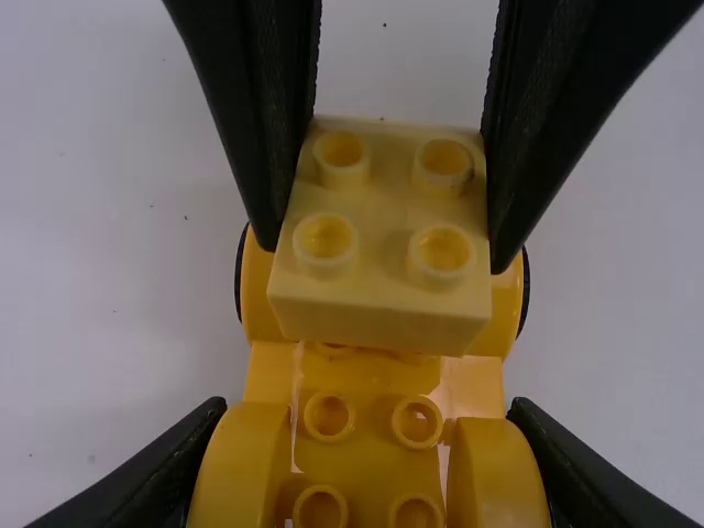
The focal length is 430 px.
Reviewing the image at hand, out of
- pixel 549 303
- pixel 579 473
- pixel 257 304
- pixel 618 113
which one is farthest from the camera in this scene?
pixel 618 113

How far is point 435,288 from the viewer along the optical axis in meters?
0.065

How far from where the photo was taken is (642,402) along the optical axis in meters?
0.102

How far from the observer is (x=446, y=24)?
0.153 metres

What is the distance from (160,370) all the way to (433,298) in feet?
0.241

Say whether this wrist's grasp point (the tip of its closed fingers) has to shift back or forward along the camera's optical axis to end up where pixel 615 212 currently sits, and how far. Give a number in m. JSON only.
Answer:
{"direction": "forward", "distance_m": 0.028}

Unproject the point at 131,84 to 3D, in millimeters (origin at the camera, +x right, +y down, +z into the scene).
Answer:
(-75, -60, 139)

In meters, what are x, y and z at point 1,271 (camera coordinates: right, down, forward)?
(-0.095, 0.001, 0.113)

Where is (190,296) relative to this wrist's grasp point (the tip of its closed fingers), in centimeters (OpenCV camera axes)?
(-4.5, -2.7, 1.6)

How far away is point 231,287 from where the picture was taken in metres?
0.112

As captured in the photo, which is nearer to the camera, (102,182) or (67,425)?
(67,425)

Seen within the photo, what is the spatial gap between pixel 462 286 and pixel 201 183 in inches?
3.53

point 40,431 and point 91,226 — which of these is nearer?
point 40,431

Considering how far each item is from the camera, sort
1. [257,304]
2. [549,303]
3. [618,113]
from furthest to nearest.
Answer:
[618,113] > [549,303] > [257,304]

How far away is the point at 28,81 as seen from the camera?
13.9 centimetres

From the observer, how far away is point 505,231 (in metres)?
0.065

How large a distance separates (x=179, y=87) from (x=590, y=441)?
15.5cm

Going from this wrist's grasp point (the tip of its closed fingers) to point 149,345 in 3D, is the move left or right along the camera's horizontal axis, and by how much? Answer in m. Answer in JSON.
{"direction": "left", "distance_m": 0.053}

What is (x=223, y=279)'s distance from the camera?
113mm

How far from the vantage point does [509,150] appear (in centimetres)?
6.1

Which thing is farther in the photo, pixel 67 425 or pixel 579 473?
pixel 67 425

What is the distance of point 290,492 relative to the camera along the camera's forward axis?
3.00 inches

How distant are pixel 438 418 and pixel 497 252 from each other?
3.4cm

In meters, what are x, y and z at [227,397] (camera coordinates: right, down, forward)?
(-0.032, 0.031, 0.101)

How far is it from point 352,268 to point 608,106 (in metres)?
0.040

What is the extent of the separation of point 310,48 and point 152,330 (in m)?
0.077

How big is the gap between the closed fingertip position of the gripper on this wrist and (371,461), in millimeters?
15
